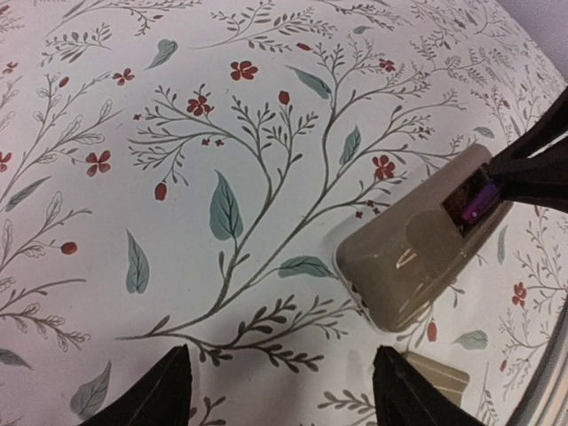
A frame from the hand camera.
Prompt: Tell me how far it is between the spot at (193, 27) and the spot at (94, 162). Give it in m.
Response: approximately 0.107 metres

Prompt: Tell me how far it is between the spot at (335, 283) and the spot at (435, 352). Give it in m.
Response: approximately 0.068 metres

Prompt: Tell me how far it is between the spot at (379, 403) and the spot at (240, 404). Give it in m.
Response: approximately 0.056 metres

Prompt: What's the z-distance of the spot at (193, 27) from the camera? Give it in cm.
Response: approximately 16.4 centimetres

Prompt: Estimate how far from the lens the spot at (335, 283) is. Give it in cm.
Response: approximately 13.1 centimetres

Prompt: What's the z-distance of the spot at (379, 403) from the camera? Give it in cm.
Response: approximately 8.4 centimetres

